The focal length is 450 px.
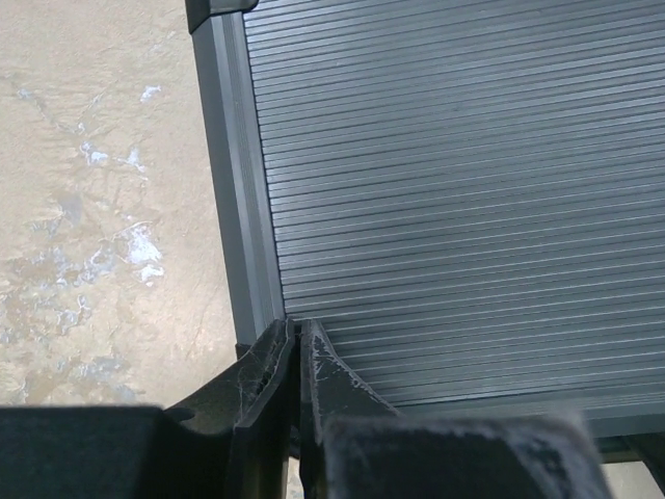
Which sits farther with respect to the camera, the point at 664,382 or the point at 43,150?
the point at 43,150

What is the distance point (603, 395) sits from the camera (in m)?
0.15

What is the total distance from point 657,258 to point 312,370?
123 millimetres

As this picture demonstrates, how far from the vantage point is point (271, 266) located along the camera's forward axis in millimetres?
153

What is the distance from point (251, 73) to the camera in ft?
0.49

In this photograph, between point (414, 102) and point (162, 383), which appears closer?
point (414, 102)

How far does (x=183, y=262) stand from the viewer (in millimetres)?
255

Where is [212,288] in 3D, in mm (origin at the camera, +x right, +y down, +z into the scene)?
(-69, 22, 255)

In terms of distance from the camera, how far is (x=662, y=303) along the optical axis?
0.15 metres

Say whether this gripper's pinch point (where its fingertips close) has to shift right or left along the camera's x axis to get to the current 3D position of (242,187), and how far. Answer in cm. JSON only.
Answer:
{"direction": "left", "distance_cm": 1.9}

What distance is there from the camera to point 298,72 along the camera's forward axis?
0.488 feet

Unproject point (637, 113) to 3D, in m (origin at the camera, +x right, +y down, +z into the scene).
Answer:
(0.097, -0.043, 0.144)

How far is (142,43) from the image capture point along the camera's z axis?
0.25 meters

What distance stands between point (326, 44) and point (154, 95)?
0.14 metres

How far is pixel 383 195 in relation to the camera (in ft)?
0.49

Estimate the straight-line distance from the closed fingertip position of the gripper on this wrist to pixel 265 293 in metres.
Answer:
0.02

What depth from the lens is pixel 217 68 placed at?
151mm

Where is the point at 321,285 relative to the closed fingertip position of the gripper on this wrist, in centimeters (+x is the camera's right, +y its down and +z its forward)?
(0.8, -1.4, 0.5)

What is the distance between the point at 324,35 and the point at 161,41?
14.4 cm

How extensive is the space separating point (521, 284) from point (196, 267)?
0.18m

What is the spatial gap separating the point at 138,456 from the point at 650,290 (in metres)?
0.17

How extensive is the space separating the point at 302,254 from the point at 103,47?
19.4 centimetres

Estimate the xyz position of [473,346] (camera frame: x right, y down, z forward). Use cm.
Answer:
(4.7, 3.3, 15.1)

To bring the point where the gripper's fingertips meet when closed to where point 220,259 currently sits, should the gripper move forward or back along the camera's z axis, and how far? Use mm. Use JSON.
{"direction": "forward", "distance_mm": 106}
